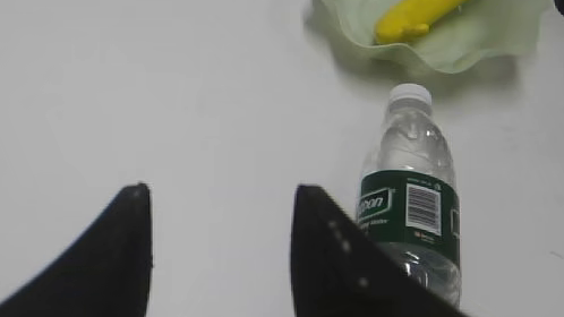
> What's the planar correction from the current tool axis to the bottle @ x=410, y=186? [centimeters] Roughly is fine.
It's 12 cm to the right and 11 cm down in the gripper's frame.
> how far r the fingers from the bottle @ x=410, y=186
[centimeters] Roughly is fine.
About 25 cm from the bottle @ x=410, y=186.
